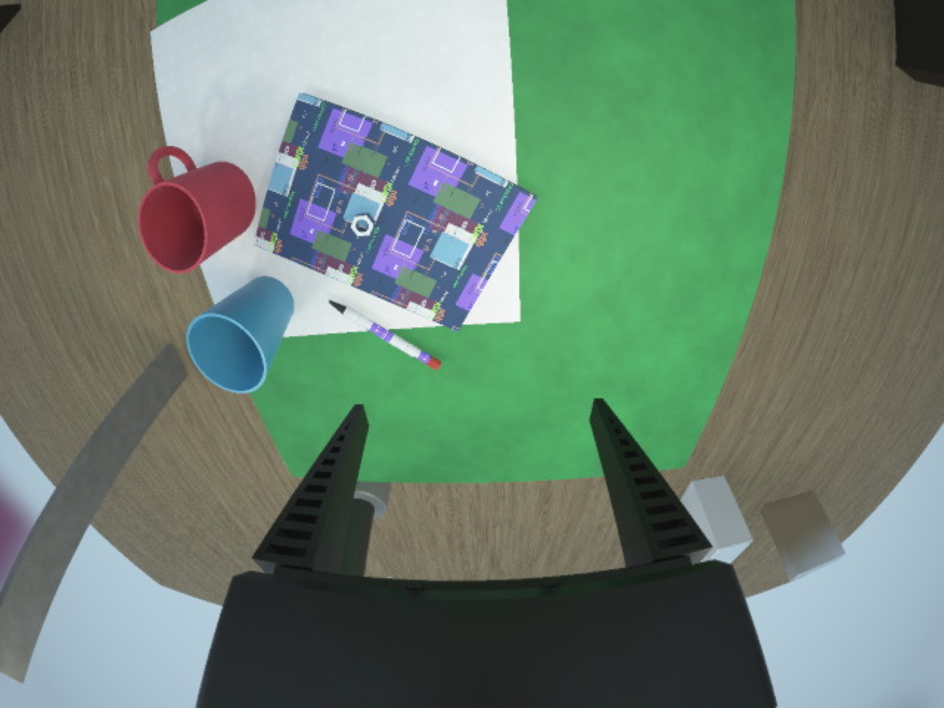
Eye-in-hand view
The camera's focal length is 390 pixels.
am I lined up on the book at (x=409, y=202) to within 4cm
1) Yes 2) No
2
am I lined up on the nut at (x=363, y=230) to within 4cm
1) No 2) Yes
1
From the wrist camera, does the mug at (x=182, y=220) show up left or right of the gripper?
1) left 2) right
1
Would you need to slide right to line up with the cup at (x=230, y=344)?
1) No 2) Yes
1
